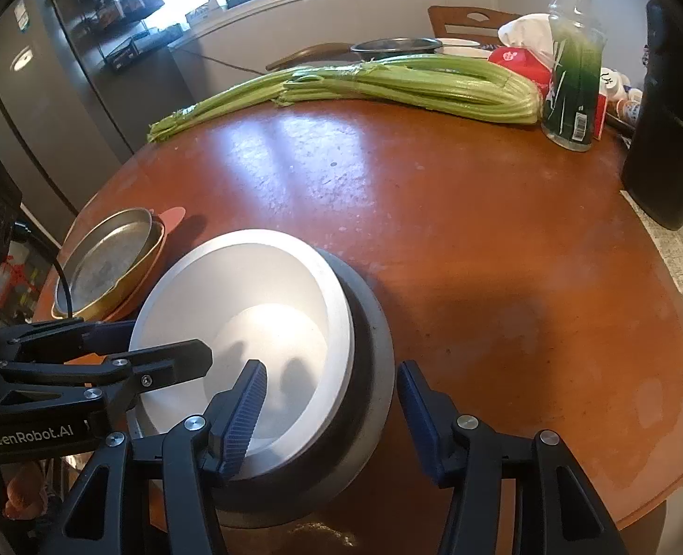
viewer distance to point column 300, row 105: 16.2in
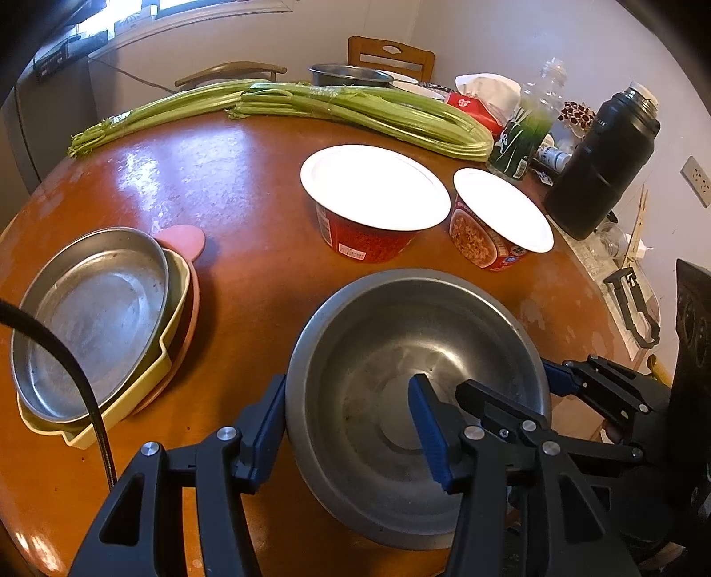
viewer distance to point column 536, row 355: 5.3in
